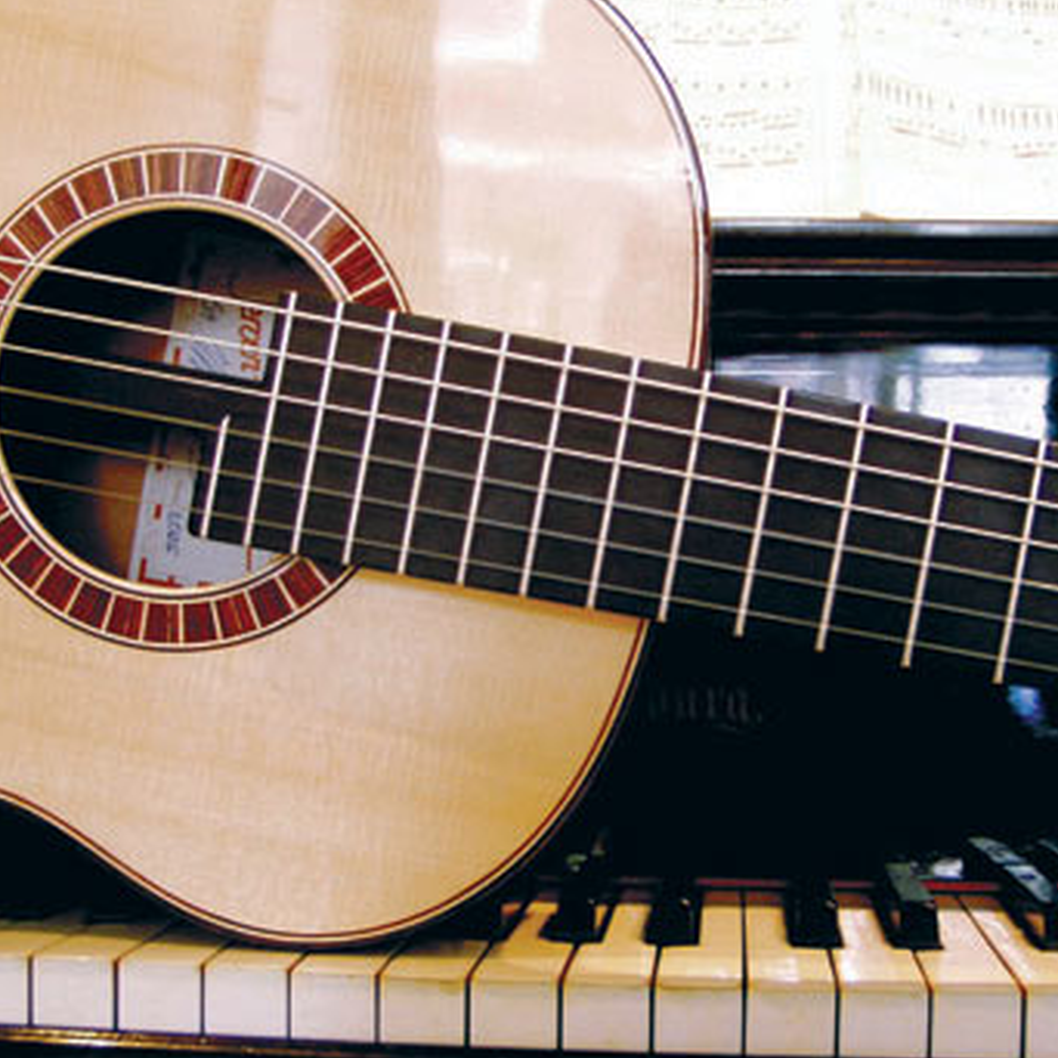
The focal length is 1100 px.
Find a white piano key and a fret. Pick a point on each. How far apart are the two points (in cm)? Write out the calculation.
White piano key: at (877, 988), depth ≈ 27.4 cm
Fret: at (648, 490), depth ≈ 29.2 cm
Offset across the image ≈ 13.6 cm
Depth offset = 29.2 − 27.4 = 1.8 cm
Distance = √(offset across the image² + depth offset²) = √(13.6² + 1.8²) = 13.7 cm
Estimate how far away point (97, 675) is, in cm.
30.1
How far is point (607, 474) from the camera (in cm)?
29.3
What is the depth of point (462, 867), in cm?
29.1
